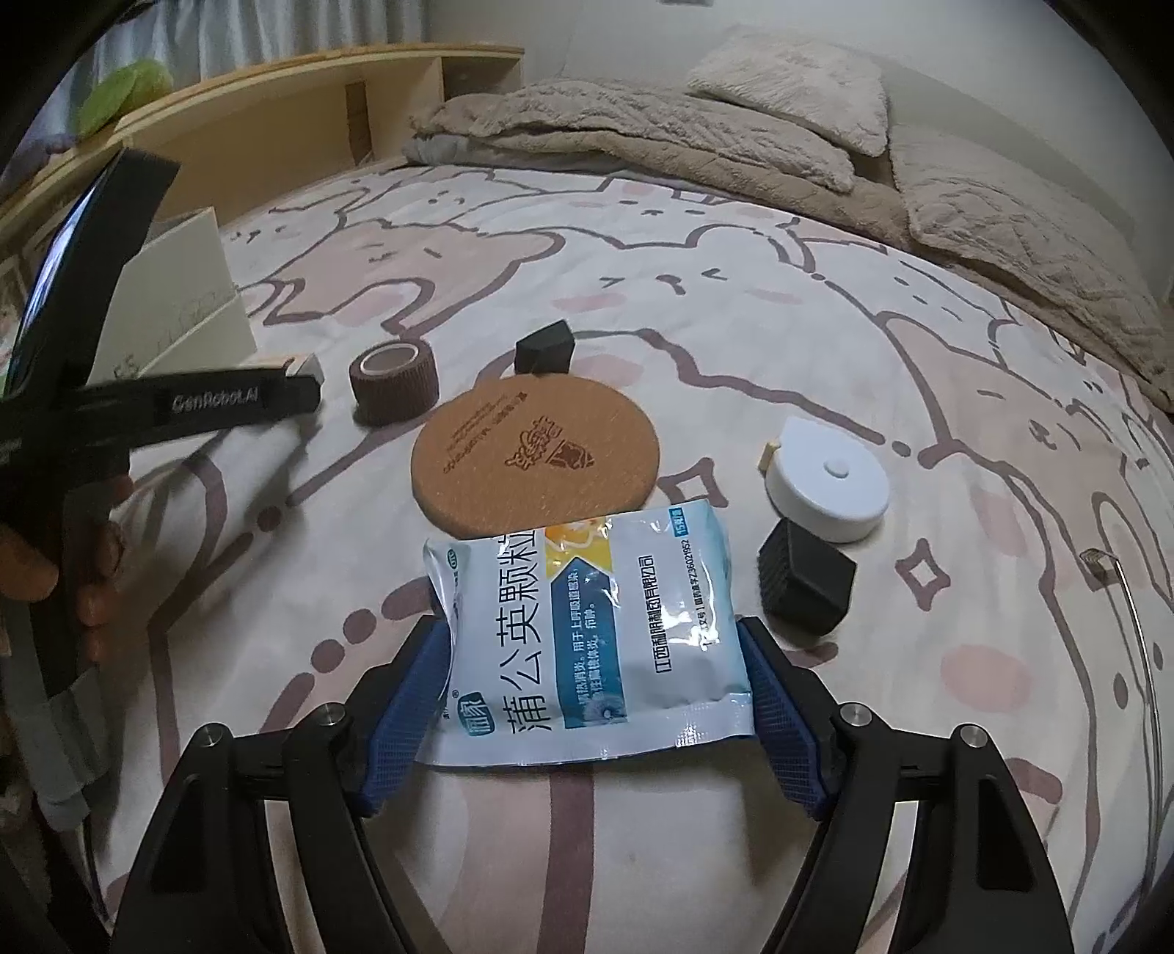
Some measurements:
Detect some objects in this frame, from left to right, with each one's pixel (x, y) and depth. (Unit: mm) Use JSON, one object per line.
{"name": "brown tape roll", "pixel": [396, 381], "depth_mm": 181}
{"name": "round cork coaster", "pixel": [507, 455], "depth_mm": 167}
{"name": "black cube", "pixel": [549, 349], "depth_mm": 200}
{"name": "black cube", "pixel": [806, 583], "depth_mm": 117}
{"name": "white round tape measure", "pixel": [819, 477], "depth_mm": 154}

